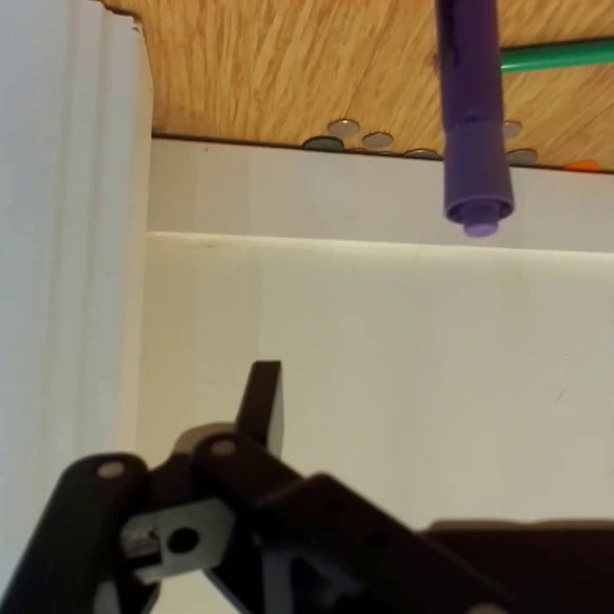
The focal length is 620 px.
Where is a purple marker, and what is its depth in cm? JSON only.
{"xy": [469, 54], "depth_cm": 16.7}
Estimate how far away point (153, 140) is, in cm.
34.5
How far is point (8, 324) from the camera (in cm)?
21.1
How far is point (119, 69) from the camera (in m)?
0.249
